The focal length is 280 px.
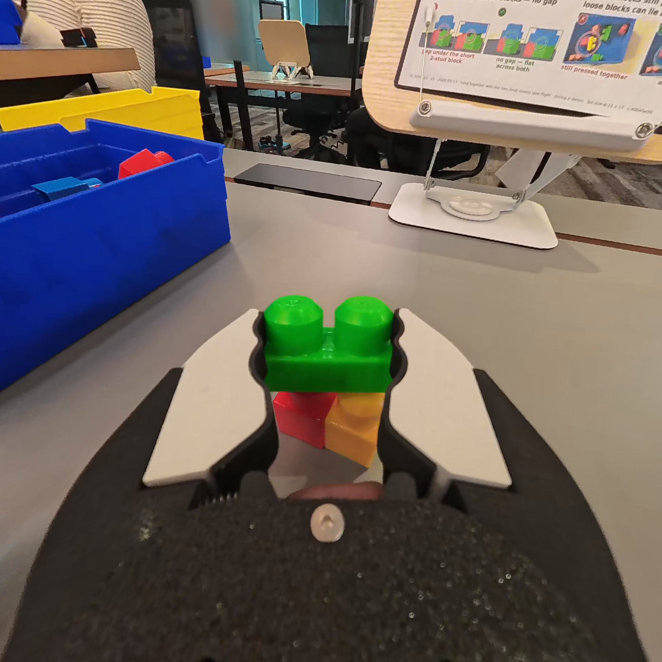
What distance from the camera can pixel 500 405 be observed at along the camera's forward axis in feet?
0.252

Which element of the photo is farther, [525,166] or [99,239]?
[525,166]

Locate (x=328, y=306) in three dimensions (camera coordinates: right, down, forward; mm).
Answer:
(-2, -24, 272)

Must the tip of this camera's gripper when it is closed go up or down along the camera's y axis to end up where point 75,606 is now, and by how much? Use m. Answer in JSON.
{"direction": "down", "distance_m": 0.052}

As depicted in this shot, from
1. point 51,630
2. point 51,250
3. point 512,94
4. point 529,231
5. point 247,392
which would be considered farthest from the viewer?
point 529,231

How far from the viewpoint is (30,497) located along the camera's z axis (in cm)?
15.4

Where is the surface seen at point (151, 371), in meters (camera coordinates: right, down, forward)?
(-0.138, 0.031, 0.214)

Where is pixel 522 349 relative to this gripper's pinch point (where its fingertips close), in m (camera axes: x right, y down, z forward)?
(0.166, 0.026, 0.097)

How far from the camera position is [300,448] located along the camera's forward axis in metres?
0.177

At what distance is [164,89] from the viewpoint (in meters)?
0.532

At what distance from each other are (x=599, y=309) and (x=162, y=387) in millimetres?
377

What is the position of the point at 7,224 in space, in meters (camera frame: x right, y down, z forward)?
(-0.190, -0.062, 0.163)

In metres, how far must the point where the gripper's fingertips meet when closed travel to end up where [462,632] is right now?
0.118

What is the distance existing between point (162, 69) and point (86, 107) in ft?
3.397

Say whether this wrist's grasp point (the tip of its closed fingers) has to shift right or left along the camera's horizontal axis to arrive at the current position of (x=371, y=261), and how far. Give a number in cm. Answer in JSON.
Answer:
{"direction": "right", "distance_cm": 4.8}

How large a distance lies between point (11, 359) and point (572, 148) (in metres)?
0.512

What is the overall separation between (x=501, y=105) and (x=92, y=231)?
38.8 cm

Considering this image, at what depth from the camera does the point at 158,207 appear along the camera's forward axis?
0.799 feet

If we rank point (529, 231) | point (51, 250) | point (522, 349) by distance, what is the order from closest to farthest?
point (51, 250)
point (522, 349)
point (529, 231)

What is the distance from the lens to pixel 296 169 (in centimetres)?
54.5

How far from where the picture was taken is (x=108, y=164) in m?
0.363

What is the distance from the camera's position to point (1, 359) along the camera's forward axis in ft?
0.621

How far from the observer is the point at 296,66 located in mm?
1993

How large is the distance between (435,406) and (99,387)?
236mm

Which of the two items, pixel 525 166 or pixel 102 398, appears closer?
pixel 102 398

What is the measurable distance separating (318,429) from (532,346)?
20.7cm

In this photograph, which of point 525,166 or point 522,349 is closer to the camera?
point 522,349
